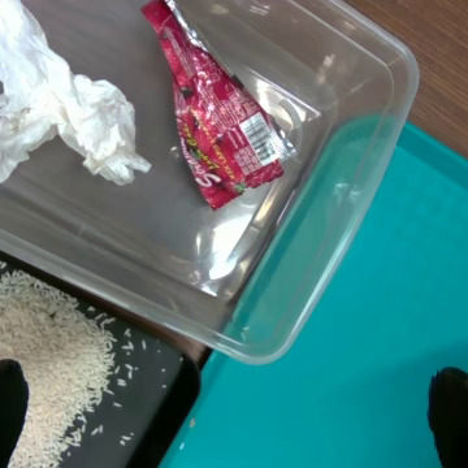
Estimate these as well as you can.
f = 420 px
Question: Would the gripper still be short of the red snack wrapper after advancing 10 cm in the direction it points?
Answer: yes

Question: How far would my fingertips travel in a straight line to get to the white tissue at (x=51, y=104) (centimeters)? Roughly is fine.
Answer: 21

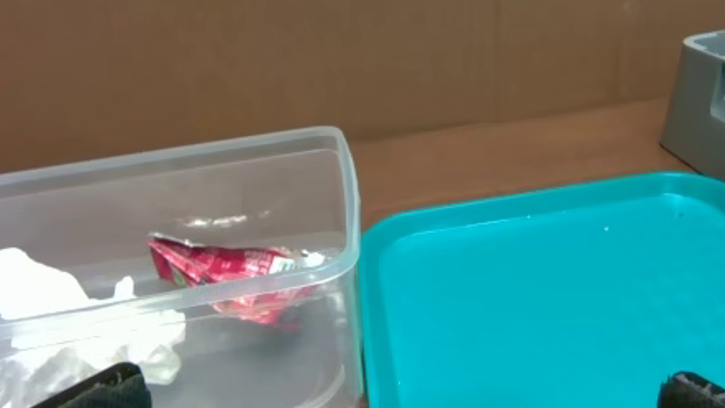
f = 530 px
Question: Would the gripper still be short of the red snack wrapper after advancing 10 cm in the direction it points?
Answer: yes

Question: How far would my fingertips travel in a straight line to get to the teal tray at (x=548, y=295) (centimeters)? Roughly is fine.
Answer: 28

